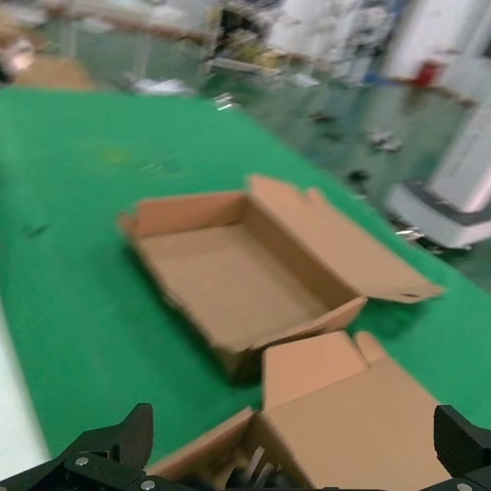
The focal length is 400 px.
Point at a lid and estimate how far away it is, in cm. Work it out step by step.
Position in the image: (364, 263)
Edge pixels: (255, 176), (414, 302)
Size in pixels = √((414 − 255)² + (302 − 176)²) = 203 px
Real size ≈ 31.5 cm
Distance = focal length × real size ÷ size in pixels = 400 × 31.5 ÷ 203 = 62.1 cm
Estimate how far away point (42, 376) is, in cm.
34.1
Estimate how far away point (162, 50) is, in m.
4.819
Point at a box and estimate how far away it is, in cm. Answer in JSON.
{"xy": [264, 266], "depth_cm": 56.2}
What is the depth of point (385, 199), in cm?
307.4
